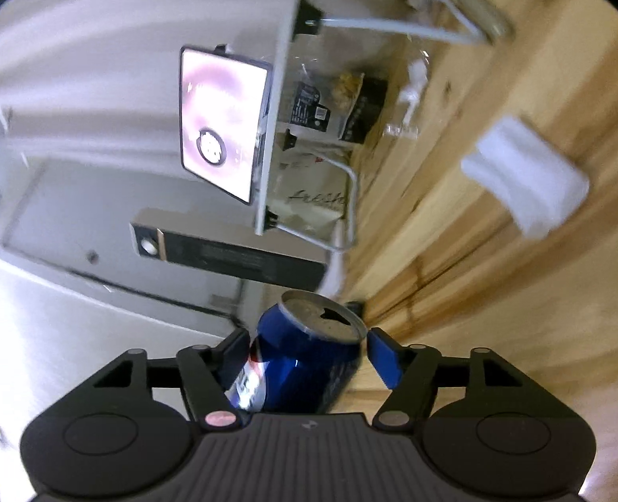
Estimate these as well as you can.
### Which one is more in the foreground, point (267,194) or point (497,259)?
point (497,259)

### Locate a wooden counter and estimate the distance from the camera (centimeters).
(484,273), 20.5cm

### Depth of point (120,313) from the viewer, in centimeters? Leave out the unit.
75.1

